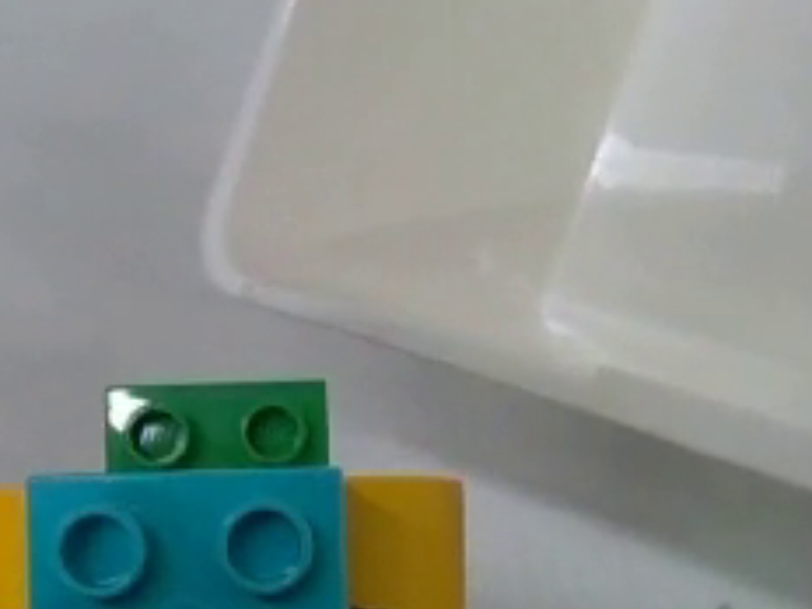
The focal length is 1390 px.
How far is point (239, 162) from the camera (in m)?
0.259
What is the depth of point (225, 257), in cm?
25.8
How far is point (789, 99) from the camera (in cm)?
27.9
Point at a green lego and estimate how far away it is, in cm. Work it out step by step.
Location: (253, 421)
Opposite edges: (105, 429), (325, 422)
Apparent span = √((325 − 105)² + (429 − 422)²) = 220 px
Real span ≈ 2.5 cm
Distance from the camera = focal length × real span / apparent span = 1390 × 2.5 / 220 = 15.8 cm
